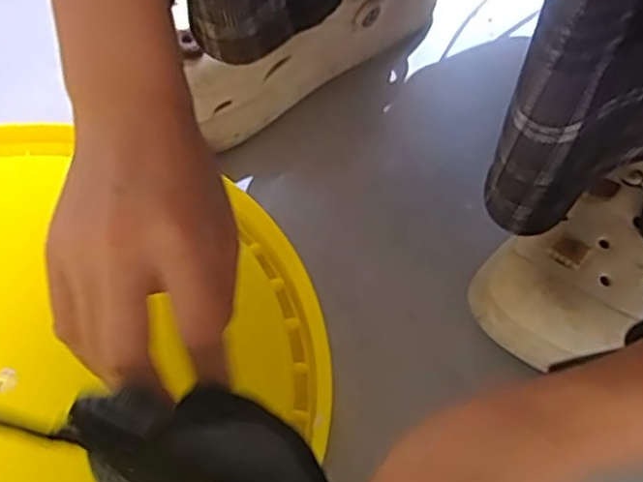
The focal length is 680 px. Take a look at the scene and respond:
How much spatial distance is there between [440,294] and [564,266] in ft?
0.266

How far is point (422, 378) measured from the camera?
1.216 ft

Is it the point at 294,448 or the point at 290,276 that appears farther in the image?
the point at 290,276

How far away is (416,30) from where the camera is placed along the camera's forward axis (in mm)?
517

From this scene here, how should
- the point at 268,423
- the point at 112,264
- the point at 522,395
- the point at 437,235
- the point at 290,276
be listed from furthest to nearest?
the point at 437,235, the point at 290,276, the point at 112,264, the point at 268,423, the point at 522,395

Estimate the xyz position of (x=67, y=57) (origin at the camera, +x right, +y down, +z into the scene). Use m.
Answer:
(-0.103, -0.073, 0.295)

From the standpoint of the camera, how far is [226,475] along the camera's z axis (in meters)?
0.209

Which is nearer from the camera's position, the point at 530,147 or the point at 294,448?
the point at 294,448

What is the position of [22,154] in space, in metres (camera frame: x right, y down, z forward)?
(-0.181, -0.050, 0.430)

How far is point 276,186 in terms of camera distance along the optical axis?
17.41 inches

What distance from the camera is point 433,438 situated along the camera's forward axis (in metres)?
0.190

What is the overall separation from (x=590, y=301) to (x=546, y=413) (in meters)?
0.159

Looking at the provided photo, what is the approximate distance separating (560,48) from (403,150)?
26.3cm

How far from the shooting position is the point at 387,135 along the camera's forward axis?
469 millimetres

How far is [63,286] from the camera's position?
268 millimetres

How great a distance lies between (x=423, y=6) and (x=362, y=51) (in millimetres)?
61

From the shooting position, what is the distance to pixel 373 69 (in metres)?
0.501

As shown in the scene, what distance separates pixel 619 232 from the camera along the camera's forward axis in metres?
0.358

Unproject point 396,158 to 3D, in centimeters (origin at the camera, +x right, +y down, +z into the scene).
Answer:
(5.0, -5.1, 45.9)

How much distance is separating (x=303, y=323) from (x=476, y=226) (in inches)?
5.09

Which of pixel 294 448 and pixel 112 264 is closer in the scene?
pixel 294 448

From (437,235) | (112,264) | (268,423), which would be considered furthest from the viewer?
(437,235)

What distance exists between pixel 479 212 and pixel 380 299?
8.7 cm
